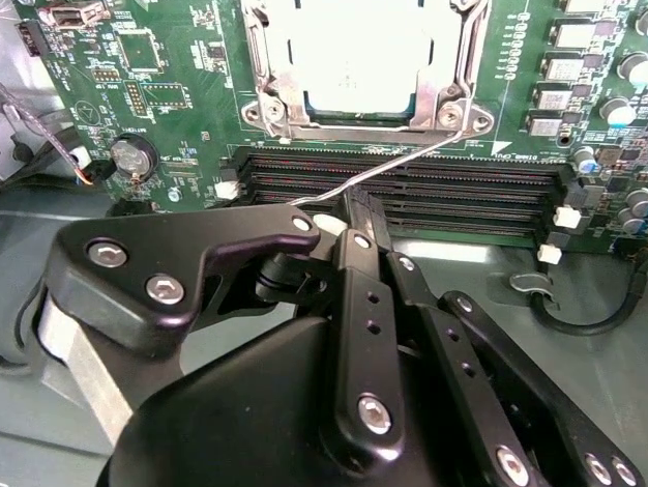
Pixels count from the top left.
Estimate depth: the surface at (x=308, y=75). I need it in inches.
6.0 in
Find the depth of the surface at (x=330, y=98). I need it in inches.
6.2 in
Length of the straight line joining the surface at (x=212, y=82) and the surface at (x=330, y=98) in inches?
2.1 in
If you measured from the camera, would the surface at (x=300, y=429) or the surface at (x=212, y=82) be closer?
the surface at (x=300, y=429)
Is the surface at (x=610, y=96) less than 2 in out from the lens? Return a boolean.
false
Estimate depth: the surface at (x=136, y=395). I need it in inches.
2.5 in
